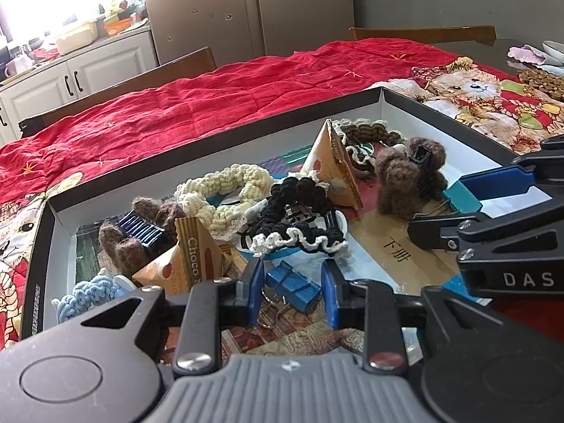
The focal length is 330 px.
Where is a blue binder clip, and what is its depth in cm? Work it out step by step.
Location: (291, 287)
Edge pixels: (284, 298), (299, 273)
Span in the image = √((299 − 284)² + (298 − 273)²) = 29 px
True span ≈ 1.5 cm
Distance from the camera = focal length × true span ÷ span in the image = 330 × 1.5 ÷ 29 = 17.1 cm
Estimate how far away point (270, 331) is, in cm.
14.9
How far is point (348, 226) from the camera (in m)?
0.201
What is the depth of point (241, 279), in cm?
11.9
